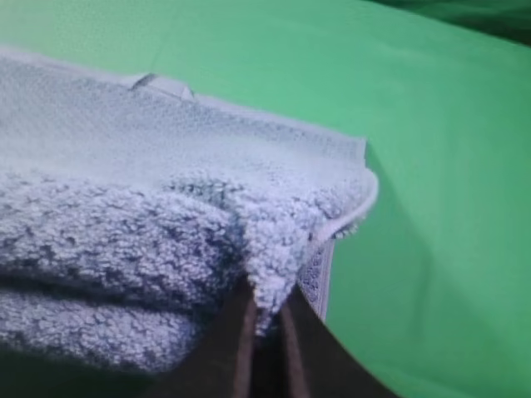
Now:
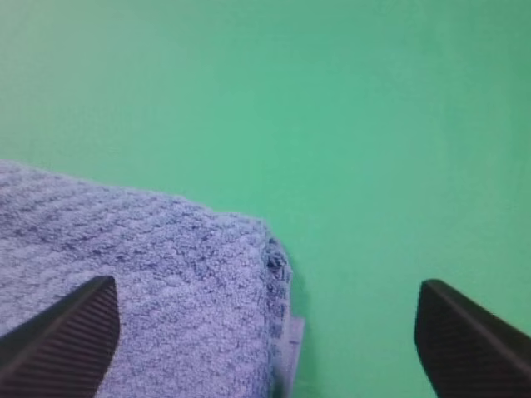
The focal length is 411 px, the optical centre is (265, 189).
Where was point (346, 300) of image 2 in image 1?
[332, 261]
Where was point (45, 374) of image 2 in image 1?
on the gripper
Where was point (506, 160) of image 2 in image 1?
[445, 164]
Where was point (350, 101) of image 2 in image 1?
[335, 129]
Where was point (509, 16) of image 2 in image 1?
[453, 59]
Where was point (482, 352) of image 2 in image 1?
on the gripper
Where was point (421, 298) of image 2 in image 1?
on the gripper
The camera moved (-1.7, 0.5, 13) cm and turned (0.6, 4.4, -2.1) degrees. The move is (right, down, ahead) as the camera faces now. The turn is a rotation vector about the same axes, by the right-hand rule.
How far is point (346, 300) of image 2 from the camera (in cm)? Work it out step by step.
Match in image 1: (332, 261)
Lens distortion: small
With the camera's turn undone = (332, 261) rotated by (-0.6, -4.4, 2.1) degrees = (297, 267)
Shift in x = 297 − 346 = -49 px
Pixels from centre = 297 − 265 = 32 px
Depth = (focal length × move right − pixels from centre × move ahead) / shift = (411 × (-1.7) − 32 × 13) / (-49) = (-698.7 − 416) / (-49) = -1114.7 / (-49) = 22.7 cm
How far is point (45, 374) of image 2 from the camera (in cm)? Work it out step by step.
Match in image 1: it moves with the camera, so can't triangulate
Estimated depth ≈ 8.5 cm
